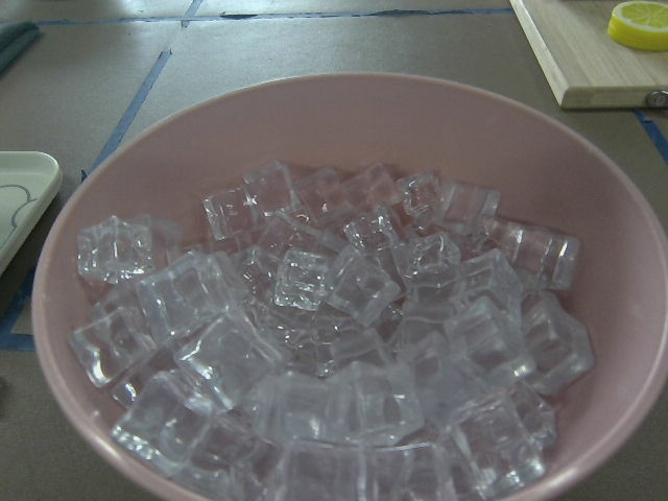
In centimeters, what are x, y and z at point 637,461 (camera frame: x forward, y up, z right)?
(20.1, -8.7, 12.6)

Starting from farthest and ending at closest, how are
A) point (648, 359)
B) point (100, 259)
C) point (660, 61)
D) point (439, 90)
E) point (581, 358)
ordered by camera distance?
point (660, 61)
point (439, 90)
point (100, 259)
point (581, 358)
point (648, 359)

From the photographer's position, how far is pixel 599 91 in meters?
0.359

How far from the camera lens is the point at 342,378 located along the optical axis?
6.56 inches

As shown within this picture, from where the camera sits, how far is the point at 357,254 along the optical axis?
0.689 feet

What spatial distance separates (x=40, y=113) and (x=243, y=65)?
17.8 cm

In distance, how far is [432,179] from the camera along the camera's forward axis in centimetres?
22.8

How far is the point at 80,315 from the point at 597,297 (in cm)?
18.6

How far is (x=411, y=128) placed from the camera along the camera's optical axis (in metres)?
0.232

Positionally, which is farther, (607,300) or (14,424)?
(14,424)

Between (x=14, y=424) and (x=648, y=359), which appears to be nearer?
(x=648, y=359)

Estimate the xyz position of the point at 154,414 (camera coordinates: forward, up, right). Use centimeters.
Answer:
(14.5, -4.8, -5.4)

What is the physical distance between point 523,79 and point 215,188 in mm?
295

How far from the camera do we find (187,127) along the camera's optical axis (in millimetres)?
215

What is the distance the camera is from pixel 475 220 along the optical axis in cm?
21.7

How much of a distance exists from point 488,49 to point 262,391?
0.395 m

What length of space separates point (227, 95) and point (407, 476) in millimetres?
173

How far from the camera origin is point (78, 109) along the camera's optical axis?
41.0 centimetres

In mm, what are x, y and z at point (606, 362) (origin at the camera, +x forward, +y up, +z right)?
(157, -35, 88)

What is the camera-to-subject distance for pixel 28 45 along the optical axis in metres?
0.498

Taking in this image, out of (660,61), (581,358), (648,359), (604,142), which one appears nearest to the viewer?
(648,359)

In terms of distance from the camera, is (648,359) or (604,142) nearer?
(648,359)

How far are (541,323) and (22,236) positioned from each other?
11.59 inches
